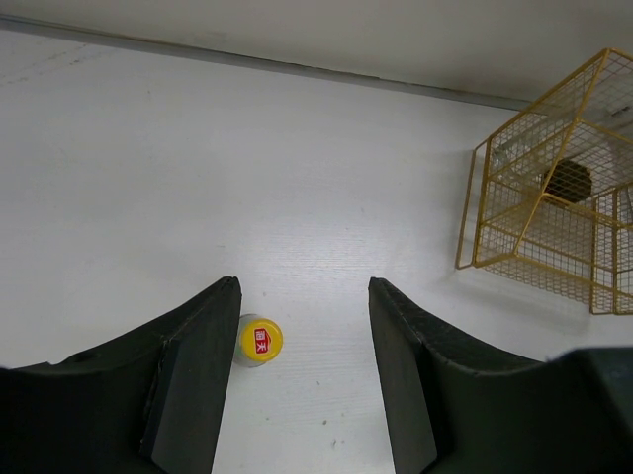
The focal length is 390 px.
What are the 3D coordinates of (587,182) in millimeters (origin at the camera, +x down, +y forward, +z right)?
(-91, 575, 402)

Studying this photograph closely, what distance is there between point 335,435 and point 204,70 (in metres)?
0.52

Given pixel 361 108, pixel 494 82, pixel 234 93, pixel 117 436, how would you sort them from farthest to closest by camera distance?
pixel 494 82 > pixel 361 108 > pixel 234 93 > pixel 117 436

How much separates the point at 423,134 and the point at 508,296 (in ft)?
0.93

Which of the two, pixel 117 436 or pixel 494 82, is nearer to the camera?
pixel 117 436

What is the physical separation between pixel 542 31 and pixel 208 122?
0.49 meters

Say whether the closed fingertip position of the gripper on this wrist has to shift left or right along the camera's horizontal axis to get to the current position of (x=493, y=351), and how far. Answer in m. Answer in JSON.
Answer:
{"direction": "right", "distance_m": 0.041}

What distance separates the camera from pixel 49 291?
430mm

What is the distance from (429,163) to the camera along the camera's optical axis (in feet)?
1.99

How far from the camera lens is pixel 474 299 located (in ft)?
1.86

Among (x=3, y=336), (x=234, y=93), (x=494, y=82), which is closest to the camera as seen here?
(x=3, y=336)

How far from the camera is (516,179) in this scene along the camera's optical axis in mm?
580

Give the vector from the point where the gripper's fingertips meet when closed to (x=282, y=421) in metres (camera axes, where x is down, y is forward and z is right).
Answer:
(0.197, 0.310, -0.038)

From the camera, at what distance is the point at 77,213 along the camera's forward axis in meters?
0.46

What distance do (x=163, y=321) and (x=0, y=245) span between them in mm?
458

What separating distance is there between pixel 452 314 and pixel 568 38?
1.433 ft

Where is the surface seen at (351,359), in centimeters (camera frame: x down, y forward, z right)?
(15.1, 49.9, 4.2)

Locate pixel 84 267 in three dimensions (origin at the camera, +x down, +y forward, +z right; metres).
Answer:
(0.028, 0.445, -0.272)

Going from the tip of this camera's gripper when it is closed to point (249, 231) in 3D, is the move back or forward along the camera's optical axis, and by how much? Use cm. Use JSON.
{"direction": "forward", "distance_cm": 35.6}

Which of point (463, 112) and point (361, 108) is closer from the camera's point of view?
point (361, 108)

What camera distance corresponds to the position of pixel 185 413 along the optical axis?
8.8cm

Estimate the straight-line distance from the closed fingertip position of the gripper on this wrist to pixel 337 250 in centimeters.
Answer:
38.2

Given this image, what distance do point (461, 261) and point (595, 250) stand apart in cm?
26.1

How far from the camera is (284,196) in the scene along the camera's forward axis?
530 mm

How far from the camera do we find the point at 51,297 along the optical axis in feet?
1.41

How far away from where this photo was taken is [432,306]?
0.55 meters

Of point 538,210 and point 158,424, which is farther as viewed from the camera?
point 538,210
